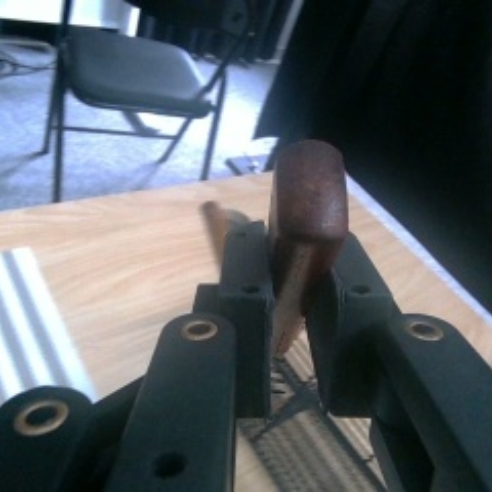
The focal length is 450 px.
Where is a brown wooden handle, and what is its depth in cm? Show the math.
Pixel: (308, 220)
Endpoints: (271, 247), (339, 247)
Apparent size = 339 - 271 = 68 px
Real size: about 1.2 cm
Depth = focal length * real size / apparent size = 450 * 1.2 / 68 = 7.9 cm
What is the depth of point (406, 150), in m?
1.541
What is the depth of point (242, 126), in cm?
198.4
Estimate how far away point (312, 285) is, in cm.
8.9
